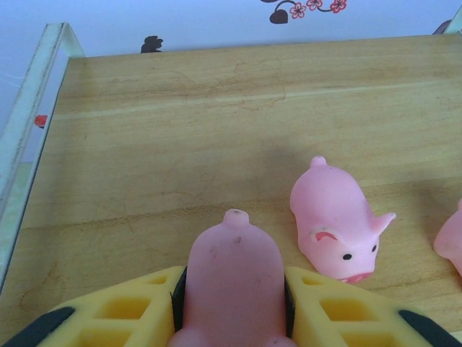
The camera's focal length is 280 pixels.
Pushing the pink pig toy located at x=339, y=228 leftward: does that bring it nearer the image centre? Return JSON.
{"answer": "yes"}

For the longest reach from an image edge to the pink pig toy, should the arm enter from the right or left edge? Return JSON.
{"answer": "left"}

